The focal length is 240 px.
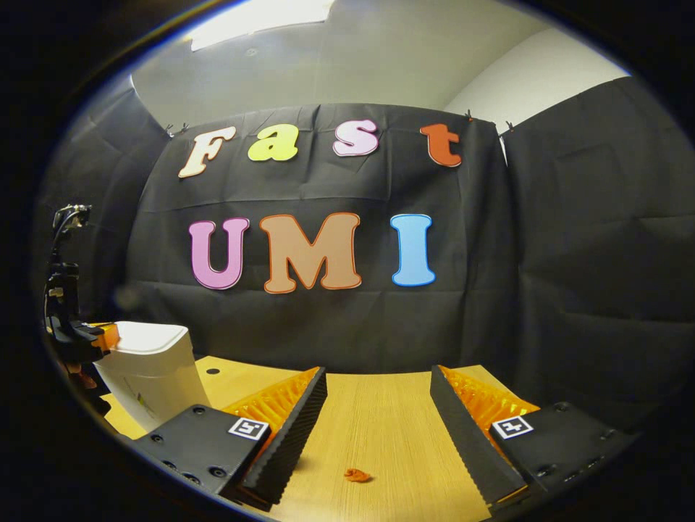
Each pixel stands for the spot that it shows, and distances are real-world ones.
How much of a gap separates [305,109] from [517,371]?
1784 millimetres

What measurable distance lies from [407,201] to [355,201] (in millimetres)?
204

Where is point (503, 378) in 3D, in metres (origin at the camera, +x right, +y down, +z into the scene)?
(0.738, 0.619, 0.824)

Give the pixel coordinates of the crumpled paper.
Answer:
(357, 475)

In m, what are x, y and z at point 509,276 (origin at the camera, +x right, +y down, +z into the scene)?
(0.713, 0.060, 0.880)

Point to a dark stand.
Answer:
(62, 275)

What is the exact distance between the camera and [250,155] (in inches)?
35.77

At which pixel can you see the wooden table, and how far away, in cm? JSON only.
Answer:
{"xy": [380, 420], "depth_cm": 45.1}

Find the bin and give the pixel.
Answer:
(152, 370)

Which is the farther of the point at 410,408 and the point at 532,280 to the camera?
the point at 532,280

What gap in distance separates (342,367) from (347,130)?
113.3cm

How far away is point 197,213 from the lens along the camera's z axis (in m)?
0.837

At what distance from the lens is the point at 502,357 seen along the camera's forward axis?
2.744 feet

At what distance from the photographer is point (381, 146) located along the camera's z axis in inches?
36.50

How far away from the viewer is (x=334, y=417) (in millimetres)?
465

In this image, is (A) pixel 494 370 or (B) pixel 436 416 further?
(A) pixel 494 370

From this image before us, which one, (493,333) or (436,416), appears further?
(493,333)

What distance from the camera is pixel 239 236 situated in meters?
0.857

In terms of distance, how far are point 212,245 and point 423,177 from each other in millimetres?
914

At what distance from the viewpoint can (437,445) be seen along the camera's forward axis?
320 mm

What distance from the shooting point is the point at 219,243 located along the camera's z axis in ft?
2.792
